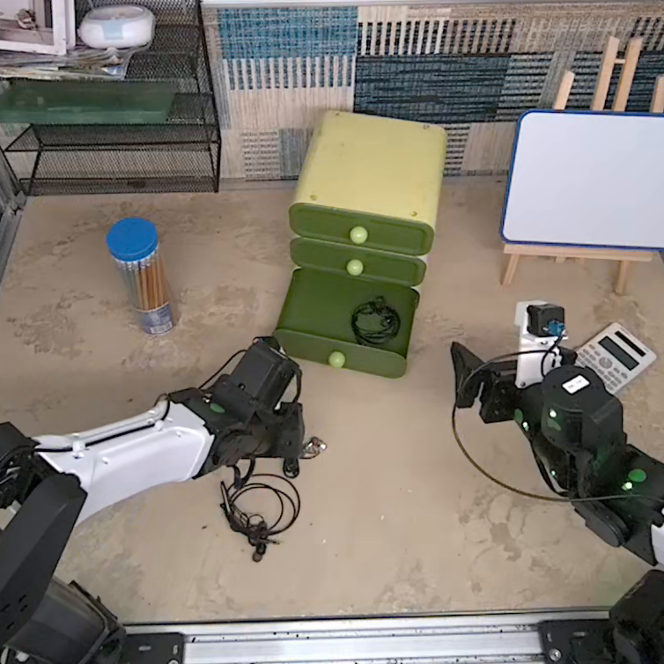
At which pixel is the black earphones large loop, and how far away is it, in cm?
(356, 314), 103.5 cm
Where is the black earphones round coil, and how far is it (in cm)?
(373, 320), 103.3 cm
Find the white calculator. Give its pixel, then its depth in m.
(619, 358), 0.981 m
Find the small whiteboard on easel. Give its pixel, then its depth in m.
(584, 184), 0.996 m
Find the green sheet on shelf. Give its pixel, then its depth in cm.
(14, 105), 102.2 cm
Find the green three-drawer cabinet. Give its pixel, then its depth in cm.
(363, 212), 88.8 cm
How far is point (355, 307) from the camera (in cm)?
103.8
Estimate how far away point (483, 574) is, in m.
0.820
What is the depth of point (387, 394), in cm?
96.1
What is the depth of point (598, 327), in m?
1.030
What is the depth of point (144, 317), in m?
0.994
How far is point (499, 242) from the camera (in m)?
1.039
